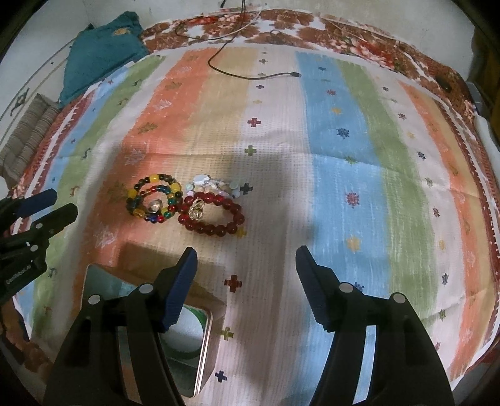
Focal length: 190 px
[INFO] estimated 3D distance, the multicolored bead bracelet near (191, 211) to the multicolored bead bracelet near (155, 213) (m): 0.050
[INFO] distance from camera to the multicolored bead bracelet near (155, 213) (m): 0.225
